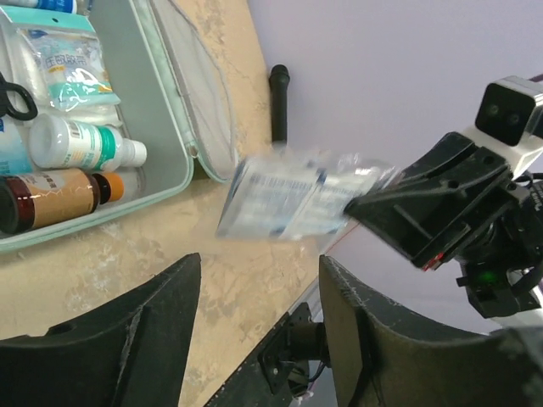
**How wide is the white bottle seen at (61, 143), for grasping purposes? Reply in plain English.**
Width-wise, the white bottle seen at (61, 143) comes in at 40 mm.

